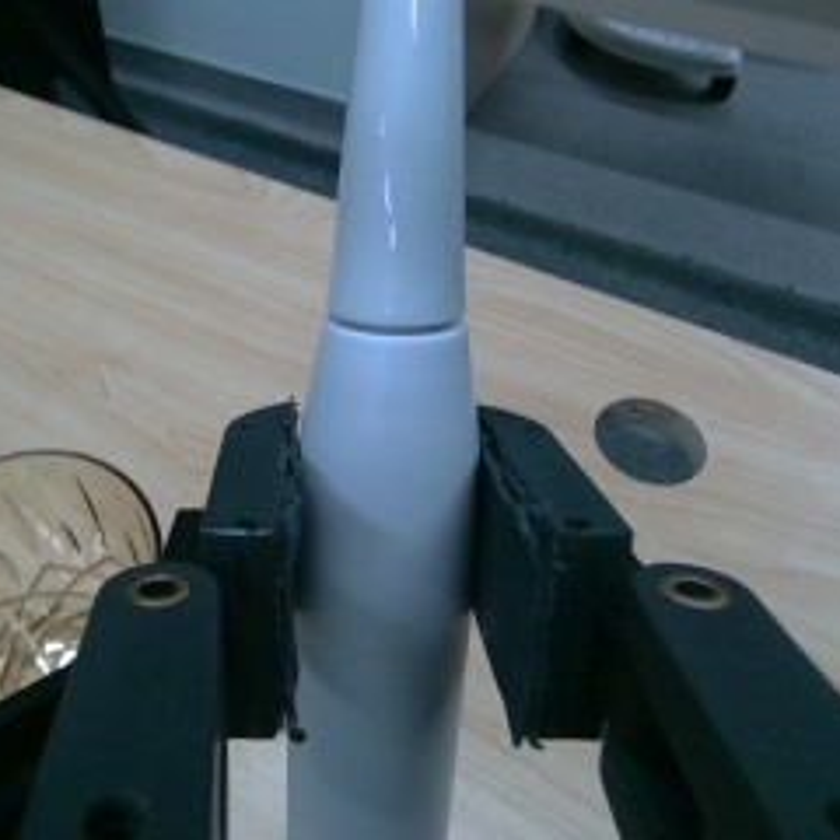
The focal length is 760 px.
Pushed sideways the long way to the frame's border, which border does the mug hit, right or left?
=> right
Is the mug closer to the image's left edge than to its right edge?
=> yes
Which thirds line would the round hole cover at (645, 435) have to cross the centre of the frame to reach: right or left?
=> left
